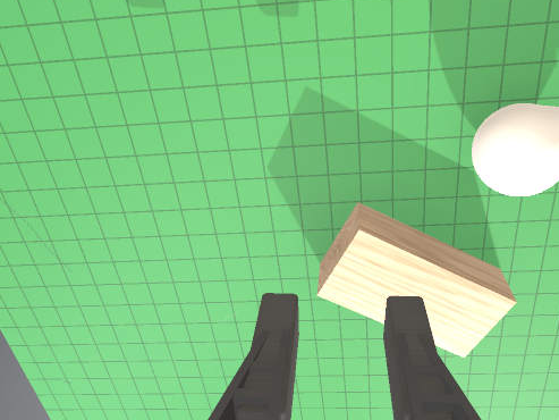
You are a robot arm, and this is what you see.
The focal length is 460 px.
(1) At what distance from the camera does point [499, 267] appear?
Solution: 14.8 centimetres.
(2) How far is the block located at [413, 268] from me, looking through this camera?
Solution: 13.2 centimetres.
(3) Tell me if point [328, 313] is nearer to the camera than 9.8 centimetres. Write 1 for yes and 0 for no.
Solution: 0
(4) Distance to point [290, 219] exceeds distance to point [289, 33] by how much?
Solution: 2.8 centimetres.
